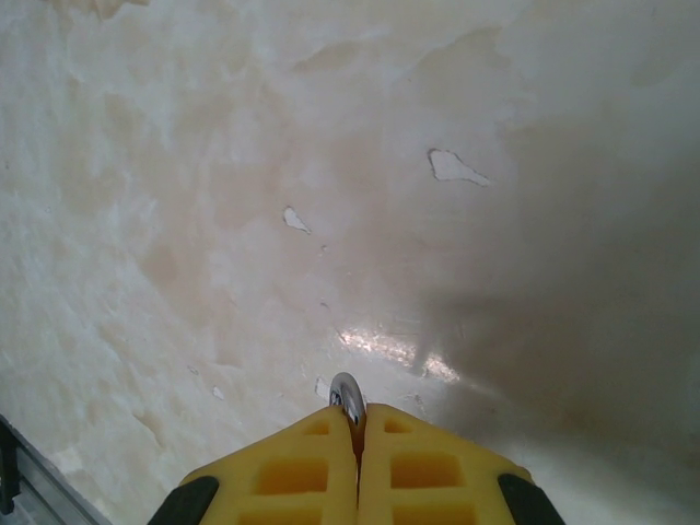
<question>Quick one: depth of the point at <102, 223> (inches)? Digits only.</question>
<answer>7.9</answer>
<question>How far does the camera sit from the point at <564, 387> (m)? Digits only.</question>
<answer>0.094</answer>
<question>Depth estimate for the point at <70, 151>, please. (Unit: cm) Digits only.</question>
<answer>20.9</answer>
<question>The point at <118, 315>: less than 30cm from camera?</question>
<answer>Yep.</answer>
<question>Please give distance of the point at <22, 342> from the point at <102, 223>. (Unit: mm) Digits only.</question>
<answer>151</answer>
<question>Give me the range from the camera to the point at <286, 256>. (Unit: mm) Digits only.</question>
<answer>137</answer>
